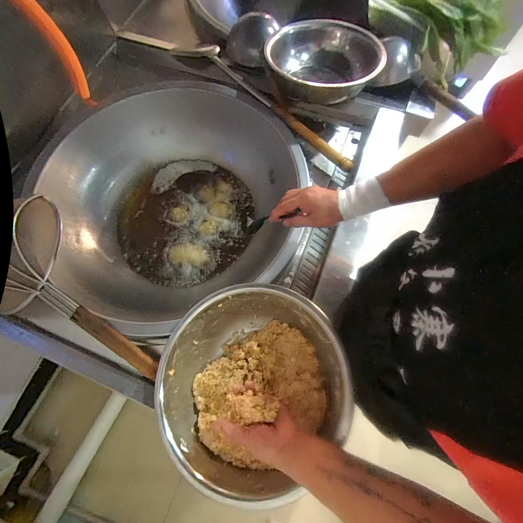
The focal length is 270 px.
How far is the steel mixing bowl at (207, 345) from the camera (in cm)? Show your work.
Edges: (253, 284), (253, 509)
True span ≈ 45.9 cm
Span in the image = 509 - 284 = 225 px
Depth = focal length * true span / span in the image = 270 * 45.9 / 225 = 55.1 cm
